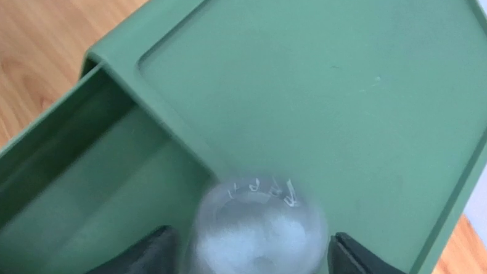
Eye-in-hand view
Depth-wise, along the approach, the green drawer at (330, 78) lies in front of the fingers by 8.1 cm.
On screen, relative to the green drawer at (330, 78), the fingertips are lower.
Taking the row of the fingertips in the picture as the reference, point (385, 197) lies above it.
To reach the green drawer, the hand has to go right.
